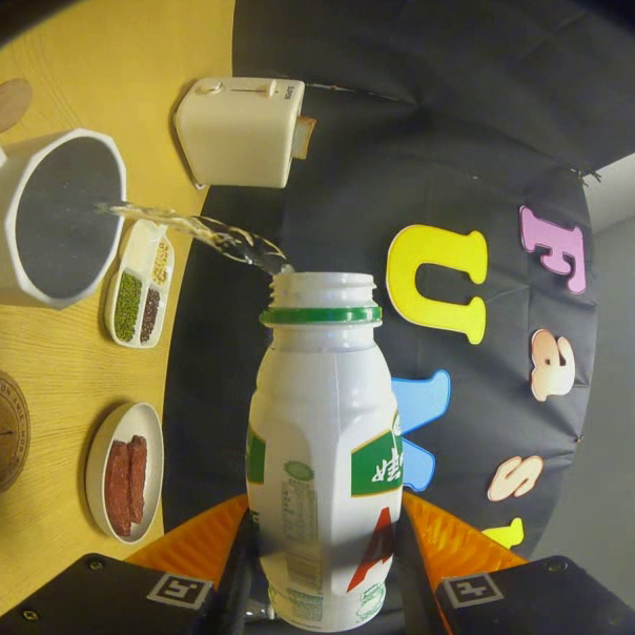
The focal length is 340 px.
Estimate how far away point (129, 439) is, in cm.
38.9
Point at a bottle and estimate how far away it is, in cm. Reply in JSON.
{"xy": [325, 434], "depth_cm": 9.3}
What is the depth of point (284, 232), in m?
0.769
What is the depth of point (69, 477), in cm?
25.3
